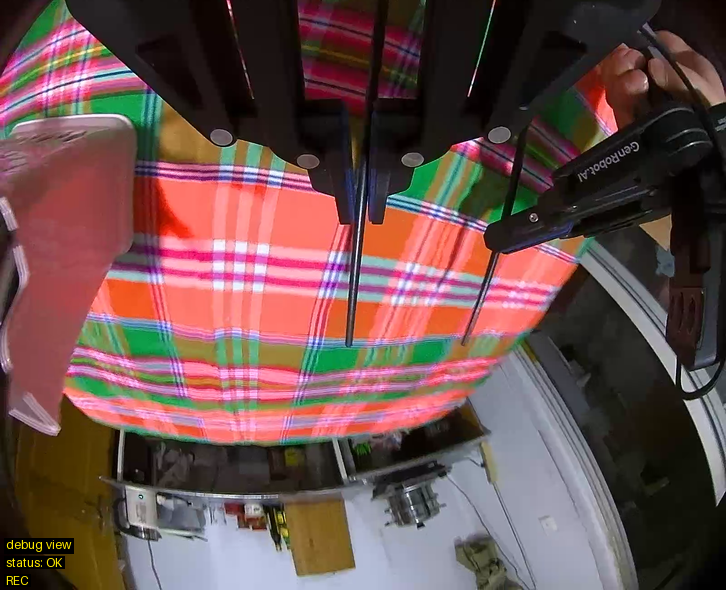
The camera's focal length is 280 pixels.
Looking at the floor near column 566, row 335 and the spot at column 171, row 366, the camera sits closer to the spot at column 171, row 366.
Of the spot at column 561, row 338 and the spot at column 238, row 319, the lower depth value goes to the spot at column 238, row 319.
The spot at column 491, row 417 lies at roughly 116 cm from the camera.
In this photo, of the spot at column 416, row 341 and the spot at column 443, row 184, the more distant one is the spot at column 416, row 341.
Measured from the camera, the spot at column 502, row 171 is 19 cm away.
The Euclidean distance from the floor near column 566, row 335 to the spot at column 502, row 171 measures 278 cm.
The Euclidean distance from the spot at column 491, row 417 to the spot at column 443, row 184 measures 134 cm.
